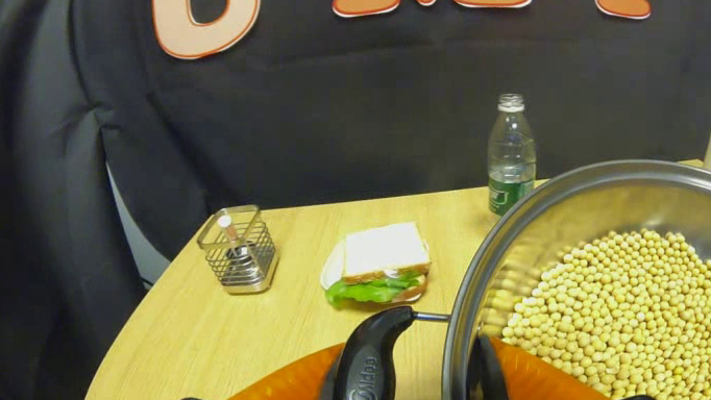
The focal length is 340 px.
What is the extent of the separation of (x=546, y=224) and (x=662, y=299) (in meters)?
0.107

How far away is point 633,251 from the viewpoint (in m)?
0.166

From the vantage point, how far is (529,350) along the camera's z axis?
0.467 ft

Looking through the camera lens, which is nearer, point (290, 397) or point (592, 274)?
point (290, 397)

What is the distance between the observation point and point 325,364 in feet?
0.381

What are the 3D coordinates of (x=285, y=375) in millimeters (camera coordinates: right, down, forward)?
(-29, 74, 106)

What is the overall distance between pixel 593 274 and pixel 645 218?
6.4cm

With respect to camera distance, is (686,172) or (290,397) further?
(686,172)

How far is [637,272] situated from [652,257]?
0.023 meters

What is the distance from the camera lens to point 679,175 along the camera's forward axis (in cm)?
13.6

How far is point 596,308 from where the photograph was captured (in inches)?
5.75

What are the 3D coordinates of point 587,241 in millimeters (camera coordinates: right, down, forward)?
(154, 35, 181)

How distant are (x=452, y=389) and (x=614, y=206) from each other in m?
0.165

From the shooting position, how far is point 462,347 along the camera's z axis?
11.1 cm

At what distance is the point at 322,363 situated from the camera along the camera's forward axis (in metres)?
0.117

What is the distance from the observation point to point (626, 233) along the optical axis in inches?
6.90

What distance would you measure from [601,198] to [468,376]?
145 millimetres

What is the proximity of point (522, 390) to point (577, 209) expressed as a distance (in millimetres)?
129

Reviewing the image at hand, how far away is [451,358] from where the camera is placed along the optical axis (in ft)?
0.355

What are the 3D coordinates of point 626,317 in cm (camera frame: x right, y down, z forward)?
(15.3, 8.4, 13.4)
